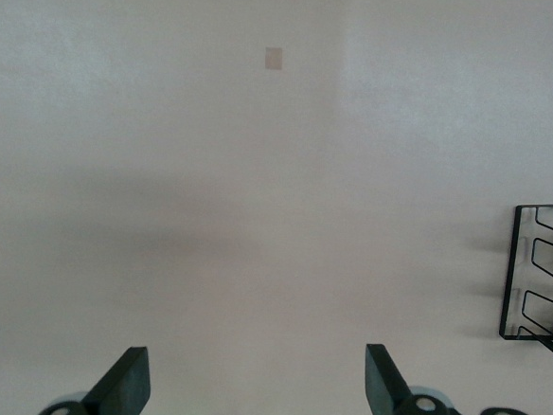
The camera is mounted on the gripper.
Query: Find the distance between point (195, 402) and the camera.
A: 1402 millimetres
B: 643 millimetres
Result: B
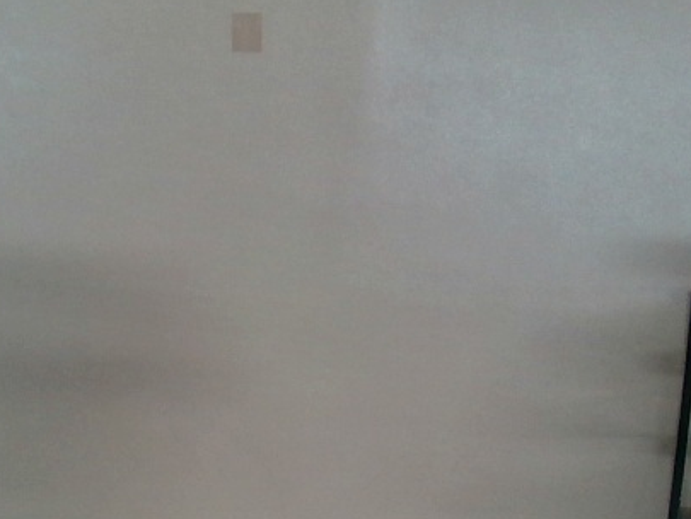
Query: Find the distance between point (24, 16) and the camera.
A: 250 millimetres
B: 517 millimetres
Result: B
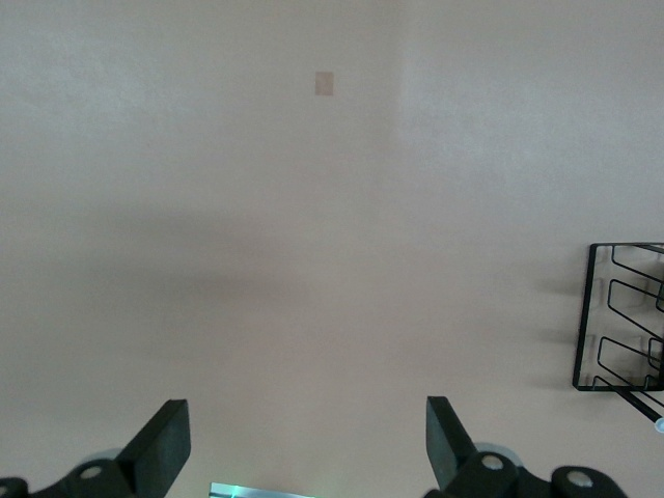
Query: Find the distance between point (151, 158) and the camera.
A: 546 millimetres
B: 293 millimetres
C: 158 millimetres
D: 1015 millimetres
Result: A
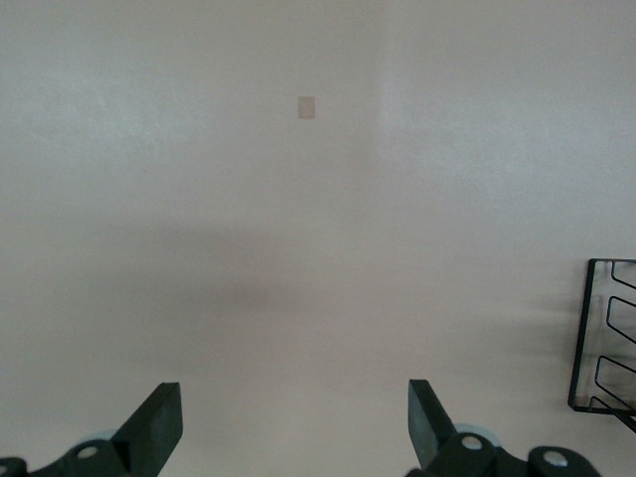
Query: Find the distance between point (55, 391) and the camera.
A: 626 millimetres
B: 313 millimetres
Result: A
